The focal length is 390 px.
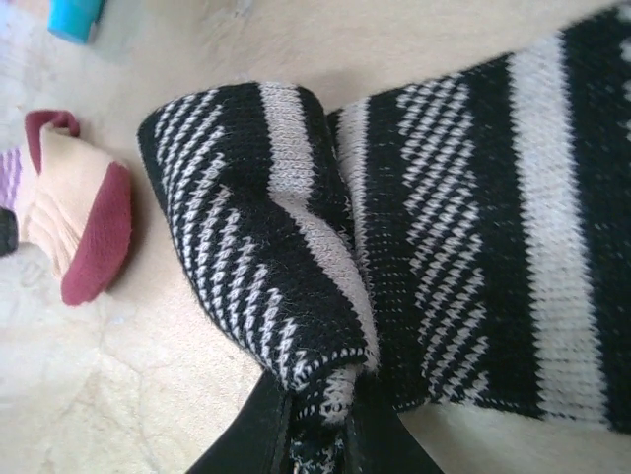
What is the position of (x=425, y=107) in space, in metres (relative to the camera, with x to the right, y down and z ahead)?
(0.031, -0.035, 0.107)

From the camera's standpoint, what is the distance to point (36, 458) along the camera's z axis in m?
0.230

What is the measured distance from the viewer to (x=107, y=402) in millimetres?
190

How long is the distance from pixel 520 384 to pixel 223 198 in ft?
0.245

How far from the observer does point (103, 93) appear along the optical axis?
26.3 centimetres

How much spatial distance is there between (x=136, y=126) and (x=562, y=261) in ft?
0.717

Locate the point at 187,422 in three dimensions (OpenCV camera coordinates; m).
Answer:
(-0.049, 0.073, 0.150)

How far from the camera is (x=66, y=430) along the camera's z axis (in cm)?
21.2

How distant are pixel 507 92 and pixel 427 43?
31mm

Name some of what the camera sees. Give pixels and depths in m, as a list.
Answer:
- black sock (394, 247): 0.104 m
- cylinder (74, 16): 0.278 m
- beige sock (74, 213): 0.234 m

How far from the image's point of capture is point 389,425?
0.058m

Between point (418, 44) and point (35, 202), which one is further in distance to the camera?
point (35, 202)

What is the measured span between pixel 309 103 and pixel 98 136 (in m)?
0.215

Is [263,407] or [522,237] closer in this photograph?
[263,407]

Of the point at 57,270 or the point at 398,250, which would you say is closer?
the point at 398,250

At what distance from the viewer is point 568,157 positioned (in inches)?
3.29

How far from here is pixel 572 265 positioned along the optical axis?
0.080m

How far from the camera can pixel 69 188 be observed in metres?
0.247
